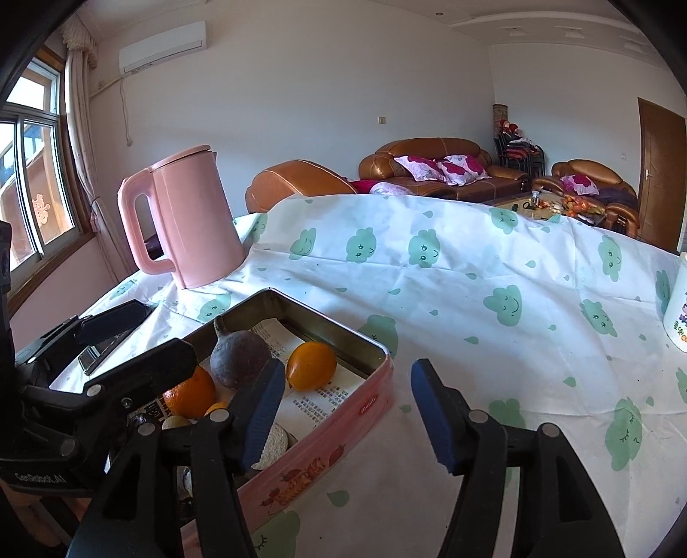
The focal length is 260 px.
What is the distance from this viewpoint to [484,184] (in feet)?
7.61

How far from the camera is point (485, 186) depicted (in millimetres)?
2289

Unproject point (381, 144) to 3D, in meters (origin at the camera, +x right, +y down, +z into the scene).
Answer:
(0.374, -1.666, 2.546)

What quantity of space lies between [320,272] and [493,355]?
240mm

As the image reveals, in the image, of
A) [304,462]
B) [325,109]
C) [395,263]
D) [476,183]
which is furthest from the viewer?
[476,183]

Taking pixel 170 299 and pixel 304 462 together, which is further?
pixel 170 299

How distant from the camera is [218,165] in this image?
74.24 inches

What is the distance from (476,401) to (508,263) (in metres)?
0.21

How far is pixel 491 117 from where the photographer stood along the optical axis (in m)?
3.10

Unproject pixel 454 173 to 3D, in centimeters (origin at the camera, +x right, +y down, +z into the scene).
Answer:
(109.1, -123.6, 230.5)

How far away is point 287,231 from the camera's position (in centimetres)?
43.3

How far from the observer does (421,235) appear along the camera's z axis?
0.34 metres

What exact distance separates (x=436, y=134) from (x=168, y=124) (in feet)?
9.90

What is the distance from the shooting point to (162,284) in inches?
16.04

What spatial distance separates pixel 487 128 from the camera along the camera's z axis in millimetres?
3121

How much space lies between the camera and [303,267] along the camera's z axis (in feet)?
1.21

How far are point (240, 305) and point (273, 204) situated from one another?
53.08 inches

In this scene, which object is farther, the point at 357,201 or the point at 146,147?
the point at 146,147

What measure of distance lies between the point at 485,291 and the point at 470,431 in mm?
239

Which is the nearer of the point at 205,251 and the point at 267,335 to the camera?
the point at 267,335

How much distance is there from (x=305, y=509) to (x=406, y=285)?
9.60 inches

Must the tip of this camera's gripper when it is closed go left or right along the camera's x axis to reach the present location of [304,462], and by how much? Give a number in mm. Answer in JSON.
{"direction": "left", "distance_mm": 23}

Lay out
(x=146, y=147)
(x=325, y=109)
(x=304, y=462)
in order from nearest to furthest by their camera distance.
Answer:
1. (x=304, y=462)
2. (x=146, y=147)
3. (x=325, y=109)

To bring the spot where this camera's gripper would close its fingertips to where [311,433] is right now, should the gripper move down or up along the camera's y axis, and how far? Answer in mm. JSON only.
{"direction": "down", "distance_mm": 32}

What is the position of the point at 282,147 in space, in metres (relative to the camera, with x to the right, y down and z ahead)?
(-0.591, -1.364, 2.100)

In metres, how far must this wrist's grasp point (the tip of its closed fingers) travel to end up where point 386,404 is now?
0.06

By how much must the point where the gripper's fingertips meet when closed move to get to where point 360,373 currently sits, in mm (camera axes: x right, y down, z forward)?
(9, 24, 71)
